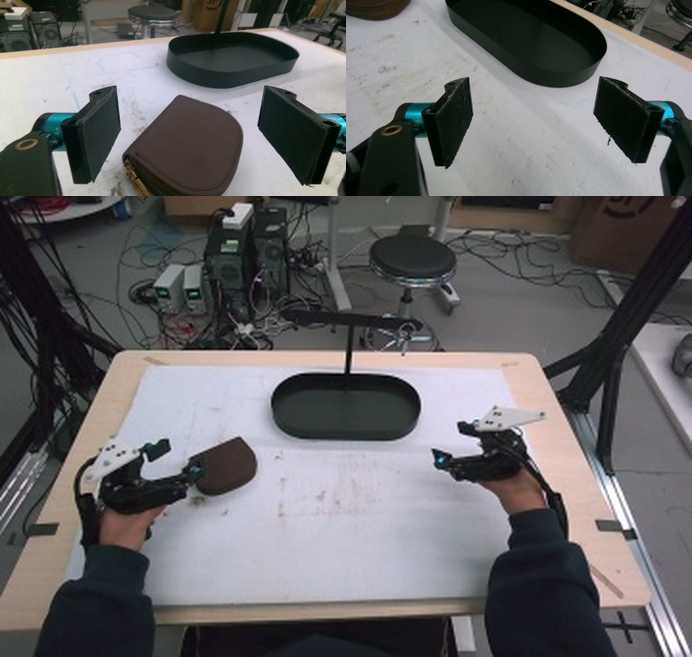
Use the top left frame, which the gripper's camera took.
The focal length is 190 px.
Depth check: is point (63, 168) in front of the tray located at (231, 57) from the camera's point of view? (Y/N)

Y

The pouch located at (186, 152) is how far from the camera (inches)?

6.3 in, roughly.

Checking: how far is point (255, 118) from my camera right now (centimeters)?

Maybe 25.4 cm.

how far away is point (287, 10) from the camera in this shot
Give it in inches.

Approximately 135.0 in.

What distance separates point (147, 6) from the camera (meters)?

About 1.242 m from the camera.

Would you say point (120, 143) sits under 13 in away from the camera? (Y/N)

Y

